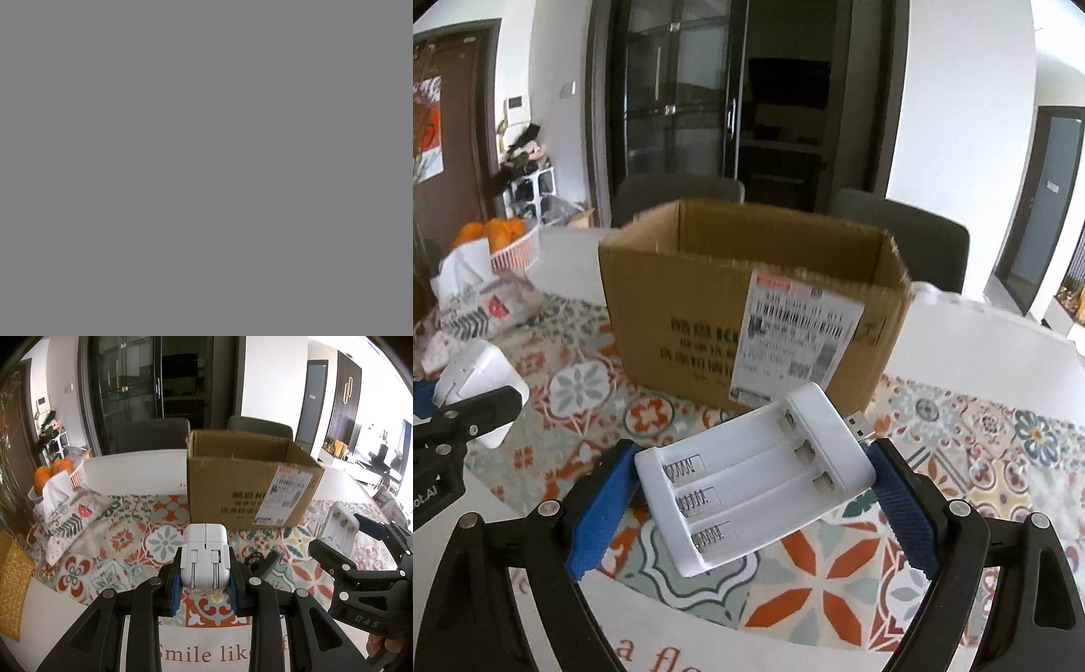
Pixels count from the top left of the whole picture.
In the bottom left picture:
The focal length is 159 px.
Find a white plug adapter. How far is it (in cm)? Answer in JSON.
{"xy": [205, 555], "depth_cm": 9.1}
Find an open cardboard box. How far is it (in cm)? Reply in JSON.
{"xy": [247, 483], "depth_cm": 23.4}
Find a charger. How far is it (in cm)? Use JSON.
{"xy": [340, 528], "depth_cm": 13.1}
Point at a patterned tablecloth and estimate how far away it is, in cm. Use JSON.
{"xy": [134, 537], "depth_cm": 29.8}
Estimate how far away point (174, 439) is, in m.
0.631
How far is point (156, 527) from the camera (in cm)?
31.9
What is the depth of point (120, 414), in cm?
123.8
